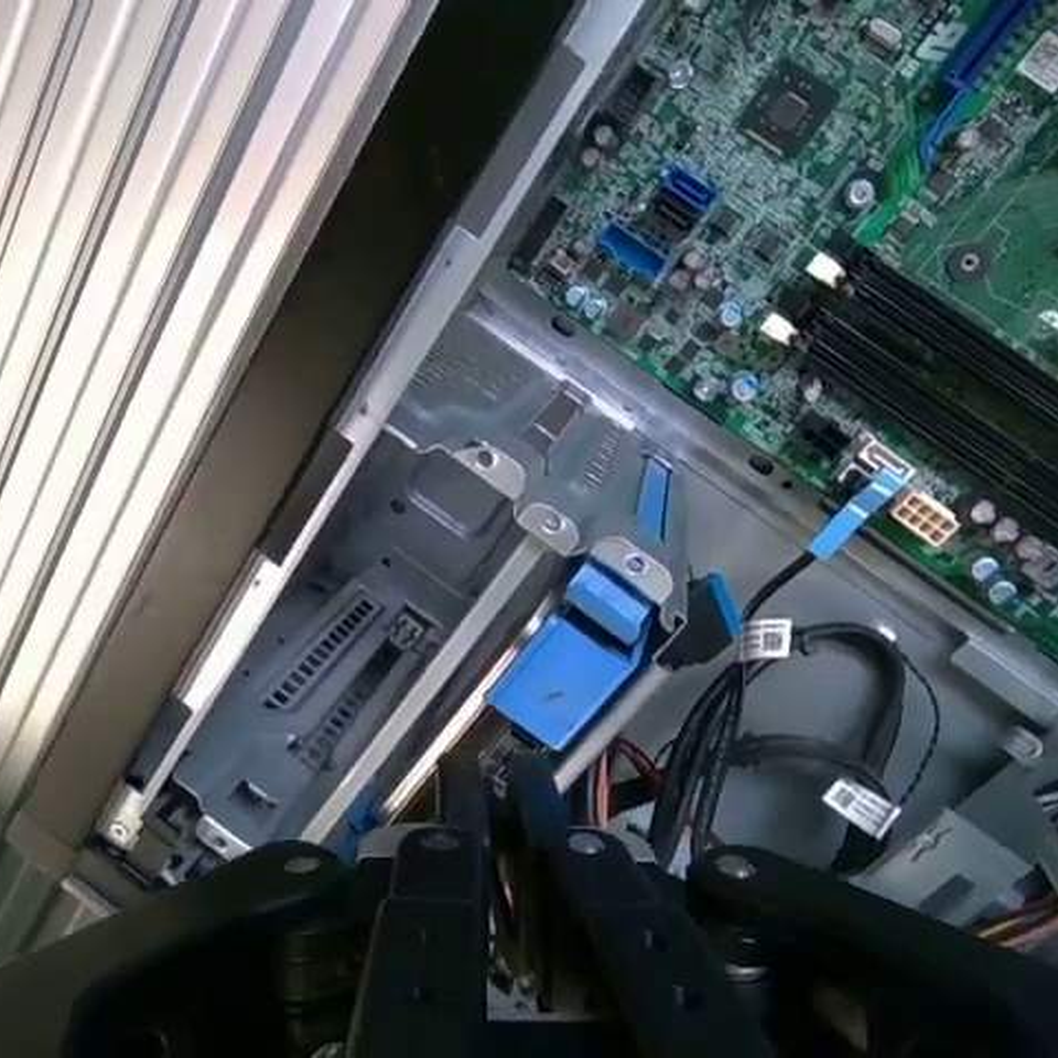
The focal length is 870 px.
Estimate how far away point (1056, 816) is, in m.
0.28
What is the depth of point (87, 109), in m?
0.34
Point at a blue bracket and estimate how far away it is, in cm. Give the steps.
Position in the image: (585, 651)
Edges: (538, 631), (618, 690)
Size in pixels = √((618 - 538)² + (690 - 631)²) = 99 px
Real size ≈ 2.1 cm
Depth = focal length × real size / size in pixels = 870 × 2.1 / 99 = 18.5 cm
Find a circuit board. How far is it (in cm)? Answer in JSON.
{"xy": [825, 197], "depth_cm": 26.8}
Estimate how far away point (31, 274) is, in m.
0.37
